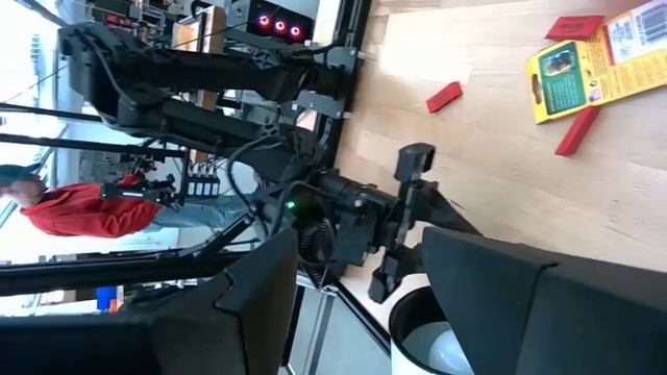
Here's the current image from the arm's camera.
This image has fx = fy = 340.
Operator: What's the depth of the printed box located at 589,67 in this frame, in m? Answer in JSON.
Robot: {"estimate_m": 0.302}
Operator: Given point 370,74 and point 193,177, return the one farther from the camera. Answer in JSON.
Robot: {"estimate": "point 193,177"}
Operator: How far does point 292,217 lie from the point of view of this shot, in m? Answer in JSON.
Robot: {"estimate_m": 0.336}
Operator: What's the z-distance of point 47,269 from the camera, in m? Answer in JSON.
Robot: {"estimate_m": 0.473}
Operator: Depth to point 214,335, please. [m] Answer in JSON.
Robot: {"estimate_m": 0.049}
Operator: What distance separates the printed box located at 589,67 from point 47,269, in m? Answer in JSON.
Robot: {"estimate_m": 0.696}
